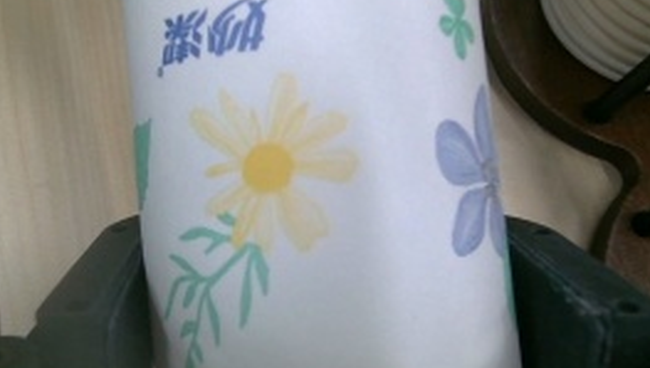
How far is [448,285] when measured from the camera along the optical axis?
0.06m

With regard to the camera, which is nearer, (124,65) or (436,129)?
(436,129)

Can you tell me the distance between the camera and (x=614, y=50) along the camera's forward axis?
0.17 metres

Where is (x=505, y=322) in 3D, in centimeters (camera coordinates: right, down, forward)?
(2.2, 1.7, 6.6)

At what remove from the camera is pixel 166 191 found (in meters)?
0.06

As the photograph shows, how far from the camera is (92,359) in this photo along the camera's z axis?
2.25 inches

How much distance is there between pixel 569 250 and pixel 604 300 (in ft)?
0.05

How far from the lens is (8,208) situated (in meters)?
0.17

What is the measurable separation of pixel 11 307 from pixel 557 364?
16.0 centimetres

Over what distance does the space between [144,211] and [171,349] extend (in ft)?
0.06

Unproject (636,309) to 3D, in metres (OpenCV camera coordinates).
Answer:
(0.035, 0.014, 0.063)

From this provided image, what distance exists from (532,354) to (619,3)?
12.2 centimetres

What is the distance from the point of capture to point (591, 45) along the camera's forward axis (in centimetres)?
17.4

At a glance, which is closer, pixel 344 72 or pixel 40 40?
pixel 344 72

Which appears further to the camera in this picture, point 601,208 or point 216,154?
point 601,208

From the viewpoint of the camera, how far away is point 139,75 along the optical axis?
0.06 m

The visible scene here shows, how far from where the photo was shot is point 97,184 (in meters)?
0.18

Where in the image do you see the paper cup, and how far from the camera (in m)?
[315,203], 0.056 m
